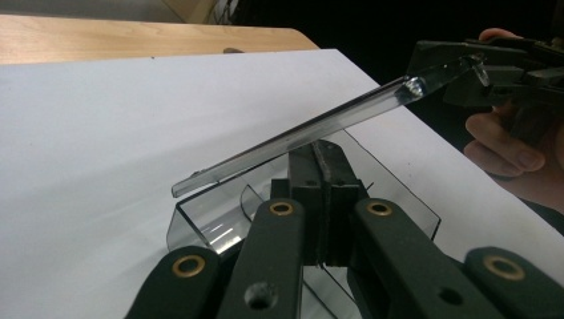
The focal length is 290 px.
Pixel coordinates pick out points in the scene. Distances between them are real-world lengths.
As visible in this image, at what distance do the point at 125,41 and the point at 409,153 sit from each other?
390 millimetres

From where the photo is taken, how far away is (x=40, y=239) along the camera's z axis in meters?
0.148

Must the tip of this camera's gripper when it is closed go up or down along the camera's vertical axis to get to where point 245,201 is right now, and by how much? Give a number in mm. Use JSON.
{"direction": "down", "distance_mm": 28}

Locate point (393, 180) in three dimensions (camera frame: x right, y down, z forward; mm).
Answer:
(101, 19, 262)

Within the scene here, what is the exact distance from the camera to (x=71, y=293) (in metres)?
0.139

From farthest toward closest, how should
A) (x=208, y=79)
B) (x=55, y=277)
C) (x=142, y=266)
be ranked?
1. (x=208, y=79)
2. (x=142, y=266)
3. (x=55, y=277)

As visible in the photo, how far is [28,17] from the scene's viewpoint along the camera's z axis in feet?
0.922

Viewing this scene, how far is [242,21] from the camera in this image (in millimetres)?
1411

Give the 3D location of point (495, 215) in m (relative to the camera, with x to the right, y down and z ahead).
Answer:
(0.296, 0.078, 0.396)

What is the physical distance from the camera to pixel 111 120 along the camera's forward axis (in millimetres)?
219

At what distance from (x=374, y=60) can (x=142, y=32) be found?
31.62 inches

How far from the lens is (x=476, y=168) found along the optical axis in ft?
1.572

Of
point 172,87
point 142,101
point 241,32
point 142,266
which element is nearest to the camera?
point 142,266

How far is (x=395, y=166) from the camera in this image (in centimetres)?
36.8

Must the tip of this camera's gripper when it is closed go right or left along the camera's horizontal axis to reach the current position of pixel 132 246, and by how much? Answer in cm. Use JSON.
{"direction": "left", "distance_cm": 9.6}

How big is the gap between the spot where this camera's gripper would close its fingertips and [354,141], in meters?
0.170

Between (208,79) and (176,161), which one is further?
(208,79)

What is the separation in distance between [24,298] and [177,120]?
0.513 feet

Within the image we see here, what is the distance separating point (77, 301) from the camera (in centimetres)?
13.8

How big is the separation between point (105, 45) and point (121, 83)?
0.093 metres

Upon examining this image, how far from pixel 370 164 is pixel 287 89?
0.532ft

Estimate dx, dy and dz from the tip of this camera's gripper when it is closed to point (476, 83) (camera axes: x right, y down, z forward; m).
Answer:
(0.099, -0.045, 0.048)

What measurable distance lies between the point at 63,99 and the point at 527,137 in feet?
1.152

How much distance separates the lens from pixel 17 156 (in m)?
0.170

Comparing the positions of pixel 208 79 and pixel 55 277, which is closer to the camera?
pixel 55 277

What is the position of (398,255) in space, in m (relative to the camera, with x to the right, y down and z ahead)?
(0.019, 0.015, 0.046)

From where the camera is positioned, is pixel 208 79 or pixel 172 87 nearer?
pixel 172 87
